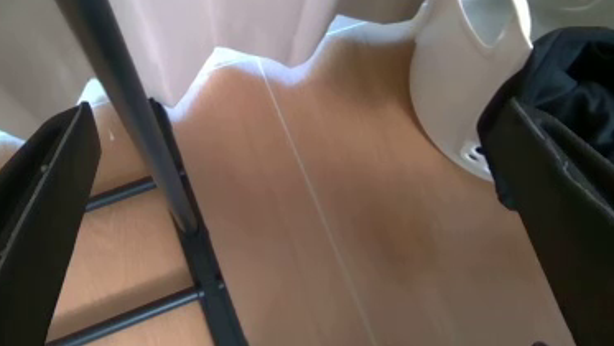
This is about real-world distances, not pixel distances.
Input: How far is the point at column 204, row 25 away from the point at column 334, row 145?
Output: Approximately 26.1 centimetres.
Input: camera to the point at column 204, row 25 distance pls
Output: Approximately 74.5 centimetres.
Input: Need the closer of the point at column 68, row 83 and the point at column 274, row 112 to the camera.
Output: The point at column 68, row 83.
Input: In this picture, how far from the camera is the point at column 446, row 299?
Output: Approximately 76.3 centimetres.
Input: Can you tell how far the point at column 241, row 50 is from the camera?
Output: Approximately 82.6 centimetres.
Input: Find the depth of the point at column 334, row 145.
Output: Approximately 82.3 centimetres.
